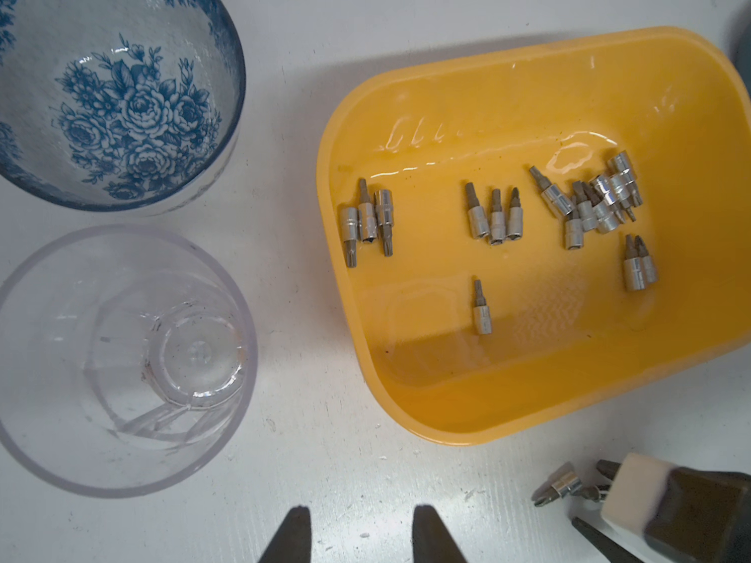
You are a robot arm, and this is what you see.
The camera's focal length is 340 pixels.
Question: Give the distance from the end effector fingertips to the shallow yellow plastic storage box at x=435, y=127.
Answer: Around 19.8 cm

Question: Looking at the wrist feed, should the fingers be moved up or down to point at the blue-patterned bowl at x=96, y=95?
Answer: Up

Question: For this image, determine the depth of the blue-patterned bowl.
Answer: Around 17.9 cm

Question: Is the blue-patterned bowl on the left or right of the gripper as seen in the photo?
Answer: Left

